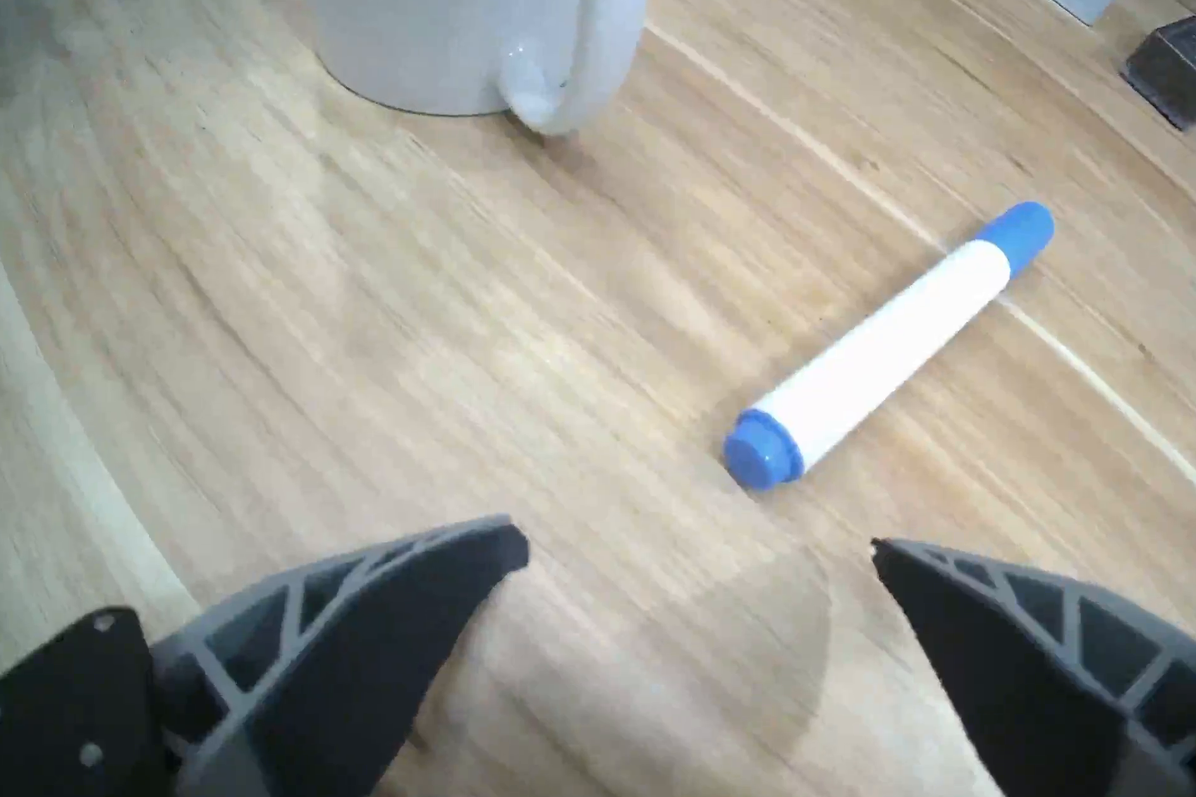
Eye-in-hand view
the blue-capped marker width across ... 17 mm
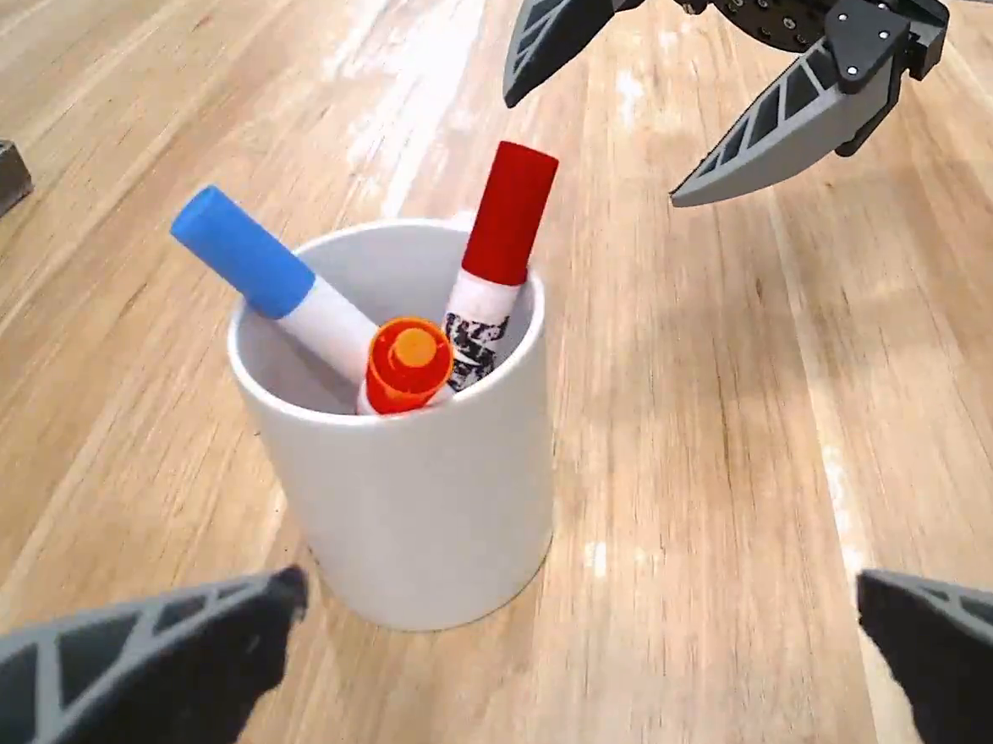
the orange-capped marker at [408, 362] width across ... 20 mm
